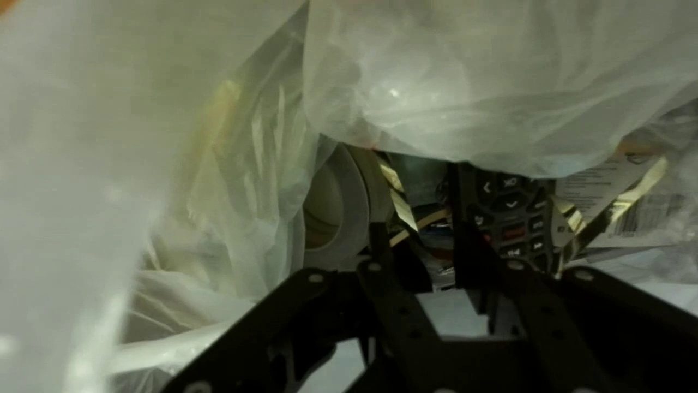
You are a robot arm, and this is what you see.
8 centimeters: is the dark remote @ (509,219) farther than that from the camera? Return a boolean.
true
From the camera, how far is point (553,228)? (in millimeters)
approx. 188 millimeters
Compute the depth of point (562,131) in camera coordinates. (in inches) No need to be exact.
approx. 5 inches
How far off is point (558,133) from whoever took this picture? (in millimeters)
approx. 127 millimeters
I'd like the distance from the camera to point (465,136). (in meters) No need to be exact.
approx. 0.12 meters
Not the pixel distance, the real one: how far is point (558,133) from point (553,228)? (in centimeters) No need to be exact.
approx. 8 centimeters
